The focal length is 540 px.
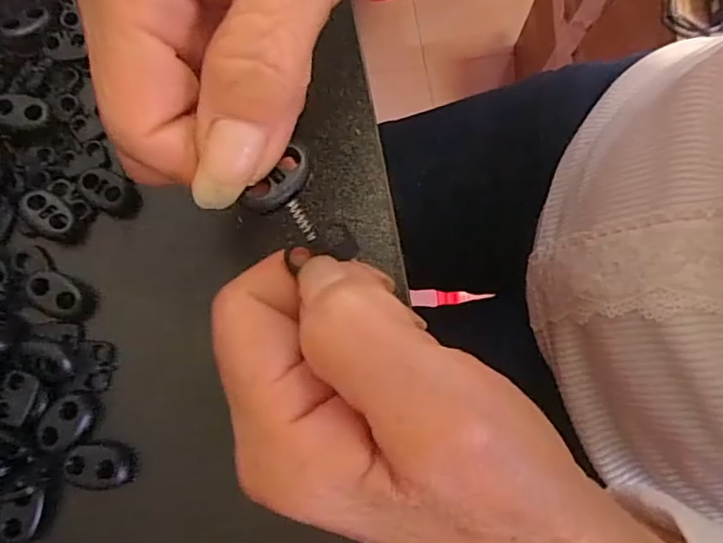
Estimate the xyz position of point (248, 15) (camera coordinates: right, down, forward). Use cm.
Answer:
(-2.4, -5.4, 11.4)

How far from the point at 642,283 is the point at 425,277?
232 mm

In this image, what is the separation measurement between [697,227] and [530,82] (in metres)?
0.225

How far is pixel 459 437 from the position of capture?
103 mm

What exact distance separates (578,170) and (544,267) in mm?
64

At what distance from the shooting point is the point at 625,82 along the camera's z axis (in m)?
0.353

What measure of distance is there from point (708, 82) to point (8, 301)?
0.326 m

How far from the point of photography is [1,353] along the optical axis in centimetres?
18.2

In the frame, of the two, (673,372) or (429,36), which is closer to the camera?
(673,372)

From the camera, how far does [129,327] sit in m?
0.200

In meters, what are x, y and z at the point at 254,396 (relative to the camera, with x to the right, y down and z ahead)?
(-0.024, 0.028, 0.119)

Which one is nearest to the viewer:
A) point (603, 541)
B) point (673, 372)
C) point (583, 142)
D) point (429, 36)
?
point (603, 541)

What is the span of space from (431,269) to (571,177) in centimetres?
16.2

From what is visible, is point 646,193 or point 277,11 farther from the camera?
point 646,193

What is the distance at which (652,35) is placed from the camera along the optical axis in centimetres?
71.1

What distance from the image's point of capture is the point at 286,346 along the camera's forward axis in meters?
0.123

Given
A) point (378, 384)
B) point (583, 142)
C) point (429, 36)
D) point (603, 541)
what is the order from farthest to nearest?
point (429, 36), point (583, 142), point (603, 541), point (378, 384)

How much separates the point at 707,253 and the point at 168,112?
0.771 feet

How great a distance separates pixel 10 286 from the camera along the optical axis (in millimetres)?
190

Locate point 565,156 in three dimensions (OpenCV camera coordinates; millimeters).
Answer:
(135, -76, 355)

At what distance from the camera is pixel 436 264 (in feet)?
1.537

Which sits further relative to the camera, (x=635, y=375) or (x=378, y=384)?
(x=635, y=375)

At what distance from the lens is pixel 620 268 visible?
0.269m
